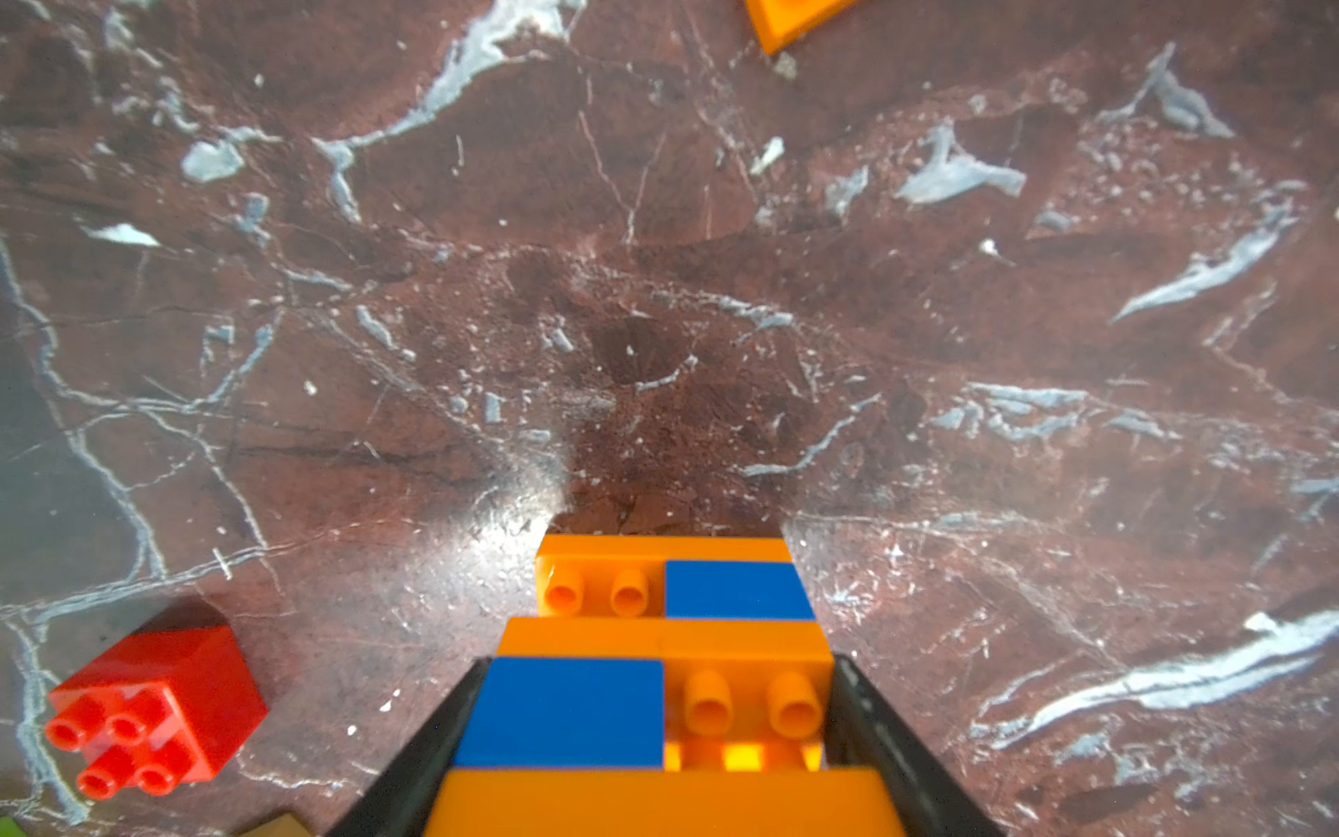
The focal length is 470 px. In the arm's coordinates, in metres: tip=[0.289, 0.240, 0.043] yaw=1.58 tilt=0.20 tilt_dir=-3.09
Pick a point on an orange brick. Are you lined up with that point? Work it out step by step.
Orange brick: at (597, 573)
Going straight down, the gripper lands at: (661, 679)
Gap right in the picture ≈ -0.016 m
Gap up in the picture ≈ 0.011 m
Picture right, in the arm's axes = (cos(yaw), sin(yaw)) = (cos(1.58), sin(1.58)) = (-0.009, 1.000)
Picture up, in the arm's axes = (-sin(yaw), cos(yaw)) = (-1.000, -0.009)
Move = gap right · picture right + gap up · picture up = -0.016 · (-0.009, 1.000) + 0.011 · (-1.000, -0.009) = (-0.011, -0.016) m
Target = tip + move = (0.289, 0.240) + (-0.011, -0.016) = (0.278, 0.224) m
Distance to move = √((-0.011)² + (-0.016)²) = 0.019 m
Lined up (within 0.02 m)? 0.019 < 0.02, so yes
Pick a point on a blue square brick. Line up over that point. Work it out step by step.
Blue square brick: at (560, 713)
Going straight down, the gripper lands at: (661, 679)
Gap right in the picture ≈ -0.016 m
Gap up in the picture ≈ 0.011 m (as if seen from straight overhead; perspective puts the point's pixel below the landing spot)
Picture right, in the arm's axes = (cos(yaw), sin(yaw)) = (cos(1.58), sin(1.58)) = (-0.009, 1.000)
Picture up, in the arm's axes = (-sin(yaw), cos(yaw)) = (-1.000, -0.009)
Move = gap right · picture right + gap up · picture up = -0.016 · (-0.009, 1.000) + 0.011 · (-1.000, -0.009) = (-0.011, -0.016) m
Target = tip + move = (0.289, 0.240) + (-0.011, -0.016) = (0.278, 0.224) m
Distance to move = √((-0.011)² + (-0.016)²) = 0.019 m
Lined up already (within 0.02 m)? 0.019 < 0.02, so yes
